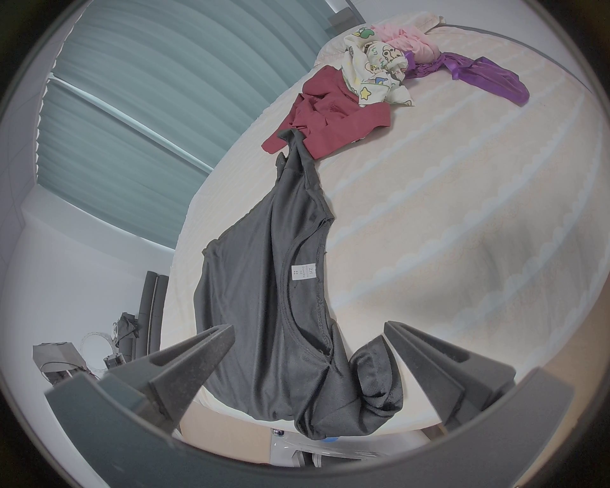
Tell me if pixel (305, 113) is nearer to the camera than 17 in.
yes
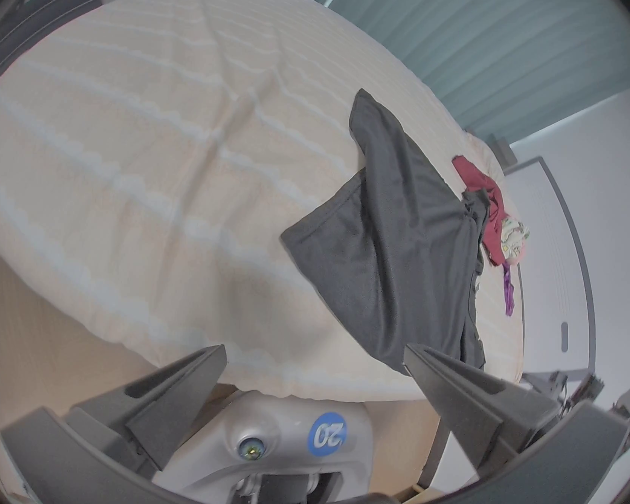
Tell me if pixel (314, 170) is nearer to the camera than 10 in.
yes
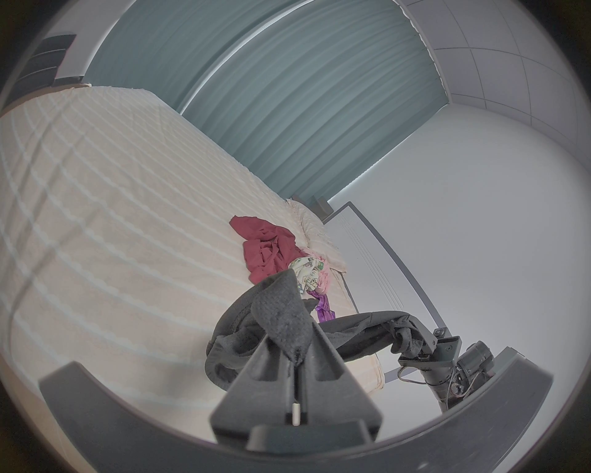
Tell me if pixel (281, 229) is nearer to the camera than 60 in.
yes
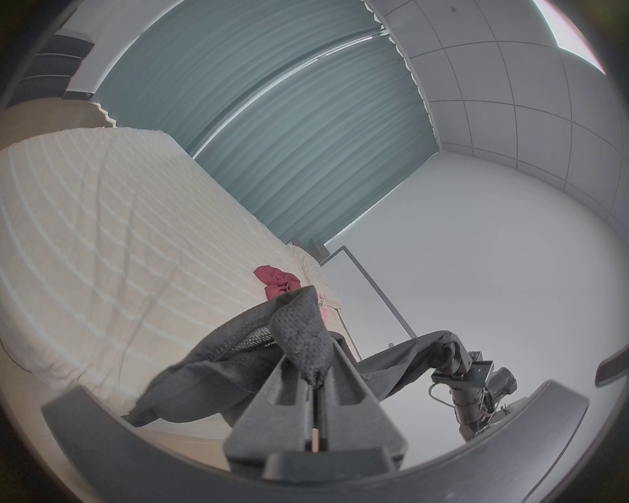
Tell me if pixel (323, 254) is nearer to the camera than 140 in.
yes
